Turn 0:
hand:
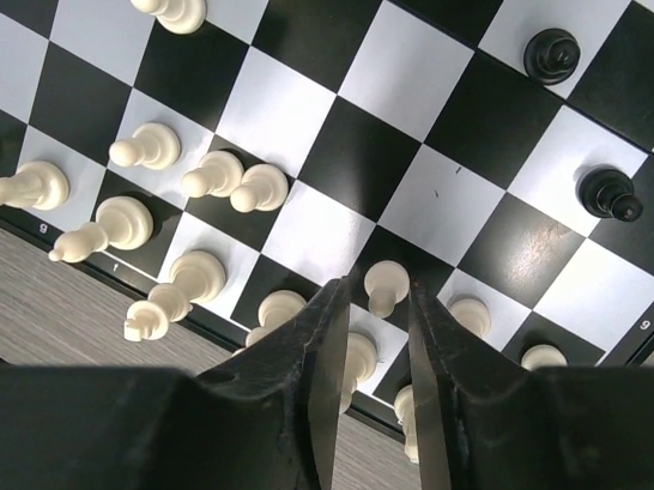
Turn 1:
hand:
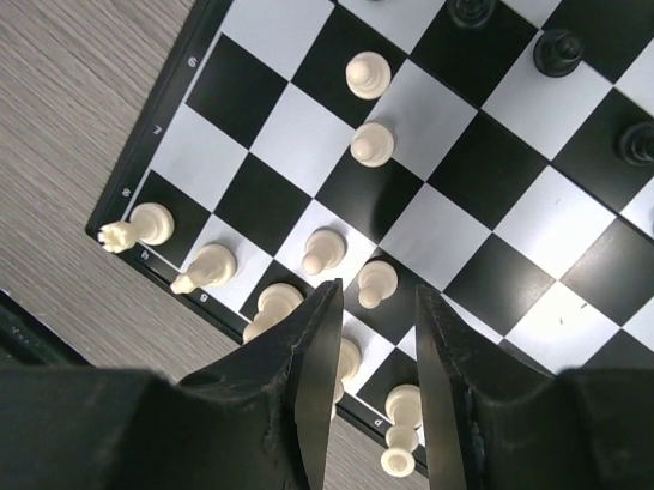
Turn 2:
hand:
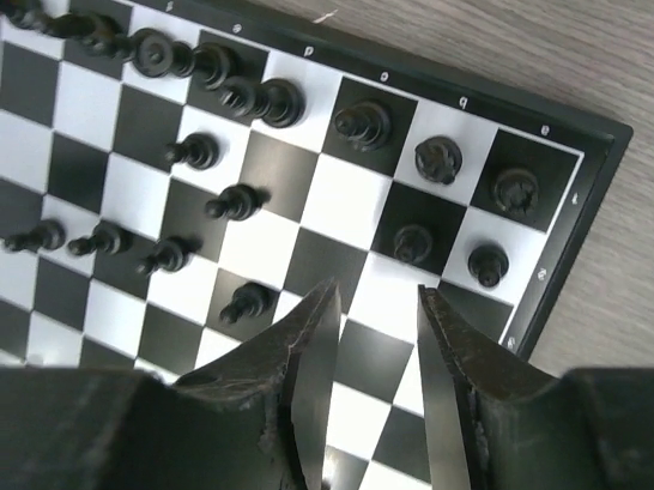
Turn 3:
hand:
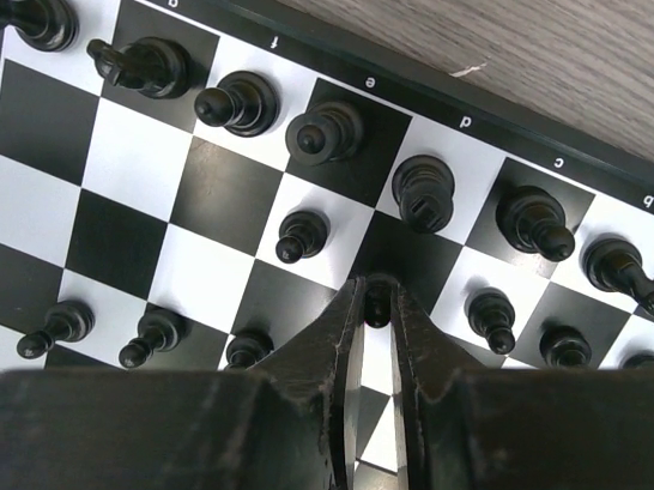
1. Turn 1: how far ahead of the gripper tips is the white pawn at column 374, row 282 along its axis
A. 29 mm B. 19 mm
B
